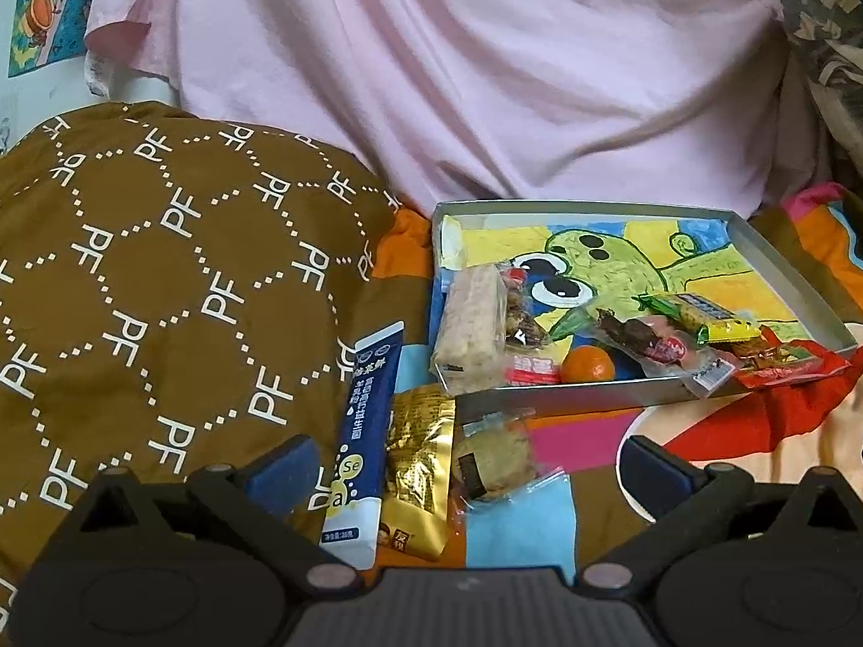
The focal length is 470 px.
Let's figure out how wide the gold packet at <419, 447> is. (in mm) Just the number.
36

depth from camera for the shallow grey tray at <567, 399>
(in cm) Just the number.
29.2

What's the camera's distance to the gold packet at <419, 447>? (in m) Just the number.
0.258

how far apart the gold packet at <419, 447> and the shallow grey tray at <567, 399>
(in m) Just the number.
0.098

